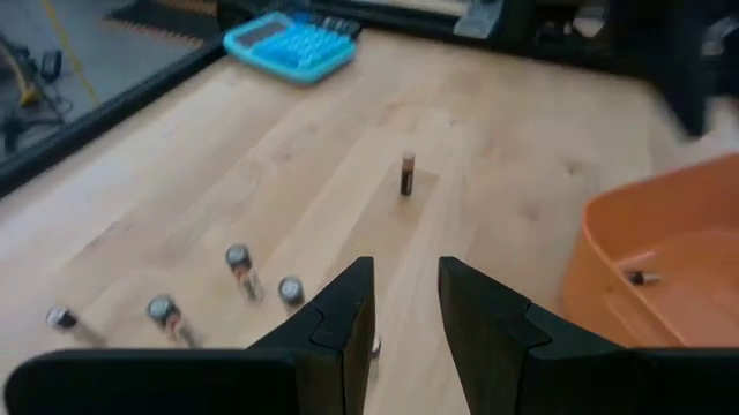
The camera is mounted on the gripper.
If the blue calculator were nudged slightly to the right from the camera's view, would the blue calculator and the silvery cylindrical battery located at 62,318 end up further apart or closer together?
further apart

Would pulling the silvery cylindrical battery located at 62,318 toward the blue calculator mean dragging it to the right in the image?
yes

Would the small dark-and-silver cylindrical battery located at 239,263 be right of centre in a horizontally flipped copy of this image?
yes

